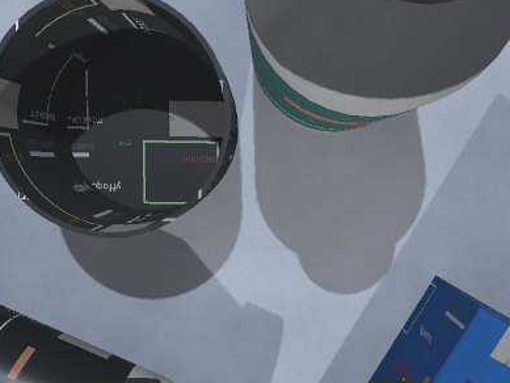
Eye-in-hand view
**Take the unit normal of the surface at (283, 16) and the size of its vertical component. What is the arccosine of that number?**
~61°

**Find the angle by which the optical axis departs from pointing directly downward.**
~4°

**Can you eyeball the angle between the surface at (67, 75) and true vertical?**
~2°

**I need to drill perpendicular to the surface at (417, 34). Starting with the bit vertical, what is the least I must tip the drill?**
~61°

